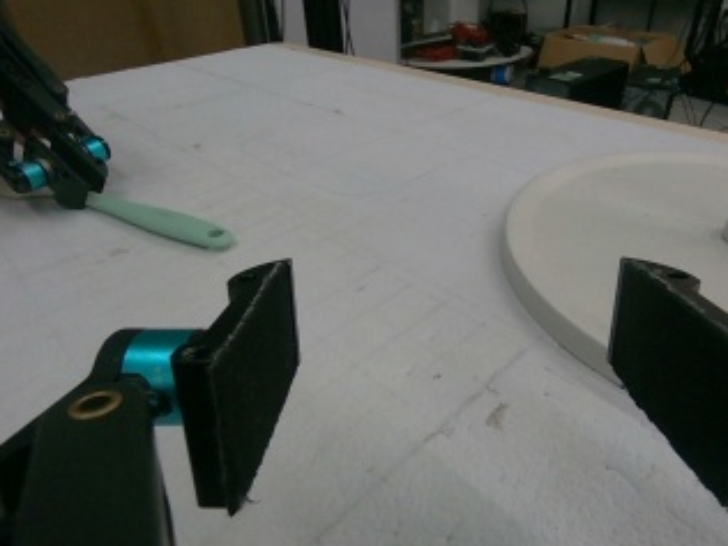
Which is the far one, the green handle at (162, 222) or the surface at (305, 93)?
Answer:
The surface at (305, 93) sits farther back.
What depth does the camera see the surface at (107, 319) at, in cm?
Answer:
21.1 centimeters from the camera.
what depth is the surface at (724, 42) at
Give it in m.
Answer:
2.032 meters.
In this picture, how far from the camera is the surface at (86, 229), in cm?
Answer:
27.8 centimeters or so.
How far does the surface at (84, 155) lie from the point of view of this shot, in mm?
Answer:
The surface at (84, 155) sits about 300 millimeters away.
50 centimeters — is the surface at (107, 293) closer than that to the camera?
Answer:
yes
